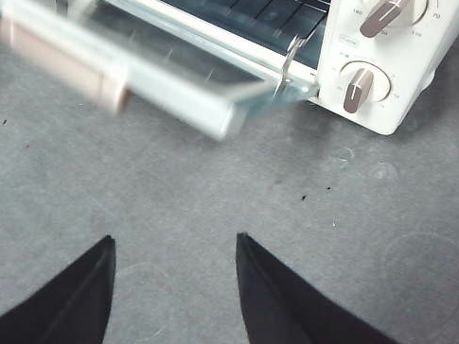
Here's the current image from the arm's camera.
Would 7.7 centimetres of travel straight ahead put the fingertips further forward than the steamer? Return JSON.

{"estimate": false}

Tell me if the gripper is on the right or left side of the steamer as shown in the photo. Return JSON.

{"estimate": "left"}

